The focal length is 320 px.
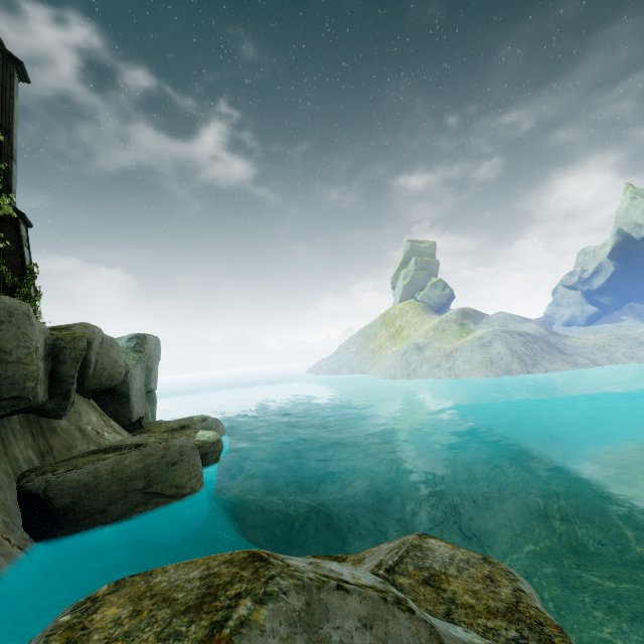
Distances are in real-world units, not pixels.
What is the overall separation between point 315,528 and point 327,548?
46.5 inches

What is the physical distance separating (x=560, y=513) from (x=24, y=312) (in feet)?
80.8

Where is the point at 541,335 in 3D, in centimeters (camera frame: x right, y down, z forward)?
(2486, 154, 3641)

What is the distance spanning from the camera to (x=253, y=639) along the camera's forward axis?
4.95ft

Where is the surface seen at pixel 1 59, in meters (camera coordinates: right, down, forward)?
(-10.93, -8.94, 10.98)

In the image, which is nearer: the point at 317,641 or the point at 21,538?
the point at 317,641

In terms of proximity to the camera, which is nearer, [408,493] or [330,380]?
[408,493]

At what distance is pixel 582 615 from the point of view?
35.8 feet

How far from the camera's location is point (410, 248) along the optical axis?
66.6 m

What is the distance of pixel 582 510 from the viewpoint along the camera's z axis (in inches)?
685

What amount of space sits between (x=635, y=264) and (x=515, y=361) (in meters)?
41.8

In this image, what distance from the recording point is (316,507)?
1992 cm

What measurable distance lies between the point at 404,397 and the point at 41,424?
30102 mm

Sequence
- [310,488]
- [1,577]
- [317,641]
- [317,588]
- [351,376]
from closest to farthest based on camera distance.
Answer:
[317,641] → [317,588] → [1,577] → [310,488] → [351,376]

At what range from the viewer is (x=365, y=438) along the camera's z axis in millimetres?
29859

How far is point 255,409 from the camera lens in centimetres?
5397

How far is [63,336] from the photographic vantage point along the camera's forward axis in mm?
8953

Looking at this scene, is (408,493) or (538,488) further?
(408,493)

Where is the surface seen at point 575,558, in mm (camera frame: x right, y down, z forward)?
(12293, 11511, 15641)

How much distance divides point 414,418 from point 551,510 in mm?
12775

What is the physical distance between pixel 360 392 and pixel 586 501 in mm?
30137

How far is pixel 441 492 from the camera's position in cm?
2058

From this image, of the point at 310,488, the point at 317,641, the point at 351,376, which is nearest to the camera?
the point at 317,641
